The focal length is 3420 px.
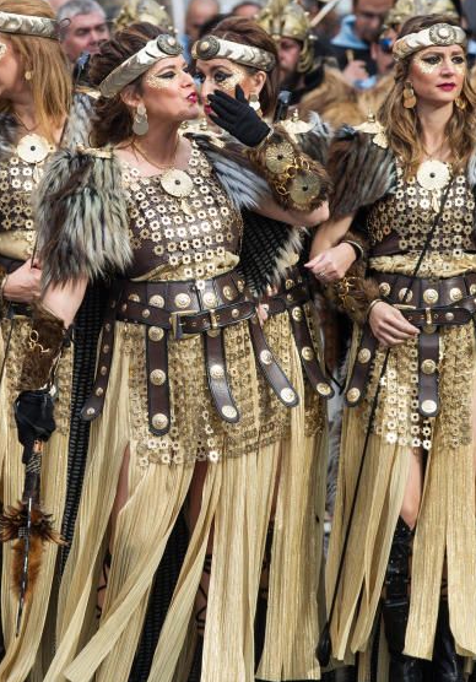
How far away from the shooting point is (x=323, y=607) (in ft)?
39.6

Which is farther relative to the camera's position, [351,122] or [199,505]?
[351,122]

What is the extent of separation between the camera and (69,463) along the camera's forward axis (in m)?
10.8

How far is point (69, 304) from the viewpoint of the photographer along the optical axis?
403 inches

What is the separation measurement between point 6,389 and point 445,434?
1.55 meters

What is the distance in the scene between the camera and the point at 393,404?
1165cm

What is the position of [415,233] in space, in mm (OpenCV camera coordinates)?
(605, -367, 11677)

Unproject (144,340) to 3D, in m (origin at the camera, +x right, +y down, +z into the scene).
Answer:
(-0.29, 0.00, 10.42)

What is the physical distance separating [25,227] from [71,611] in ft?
6.33

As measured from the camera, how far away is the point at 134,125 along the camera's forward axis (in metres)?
10.6

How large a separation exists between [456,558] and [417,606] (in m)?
0.21

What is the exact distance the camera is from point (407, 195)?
11691mm

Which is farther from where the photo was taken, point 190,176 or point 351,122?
point 351,122

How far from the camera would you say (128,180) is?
10.5 meters

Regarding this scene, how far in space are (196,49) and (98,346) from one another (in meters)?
1.47

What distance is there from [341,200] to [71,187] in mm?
1757

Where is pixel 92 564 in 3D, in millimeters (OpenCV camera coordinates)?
(-444, 683, 10432)

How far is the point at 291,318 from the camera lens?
39.7 ft

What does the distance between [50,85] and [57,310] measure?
2.05m

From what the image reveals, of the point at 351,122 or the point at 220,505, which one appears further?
the point at 351,122

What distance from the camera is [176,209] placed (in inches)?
412
